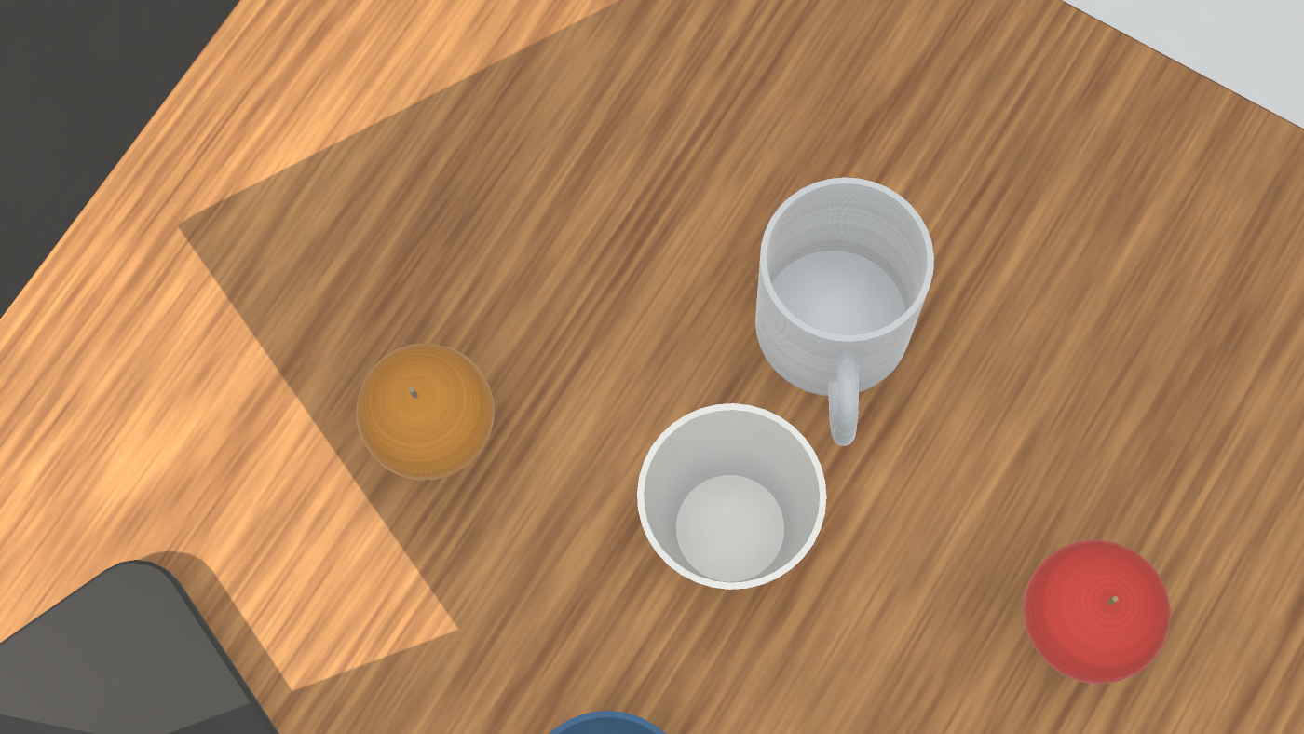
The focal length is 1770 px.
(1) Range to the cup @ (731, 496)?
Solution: From where the picture was taken, the cup @ (731, 496) is about 87.0 centimetres away.
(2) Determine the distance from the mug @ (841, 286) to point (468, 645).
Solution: The direct distance between the mug @ (841, 286) and point (468, 645) works out to 25.9 centimetres.
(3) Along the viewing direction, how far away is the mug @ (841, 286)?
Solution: The mug @ (841, 286) lies at roughly 89.7 centimetres from the camera.
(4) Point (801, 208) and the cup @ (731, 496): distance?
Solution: The distance of point (801, 208) from the cup @ (731, 496) is about 14.7 centimetres.
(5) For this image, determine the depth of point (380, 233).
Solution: The z-distance from the camera to point (380, 233) is 91.8 centimetres.
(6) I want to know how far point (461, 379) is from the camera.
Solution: The distance between the lens and point (461, 379) is 83.8 centimetres.
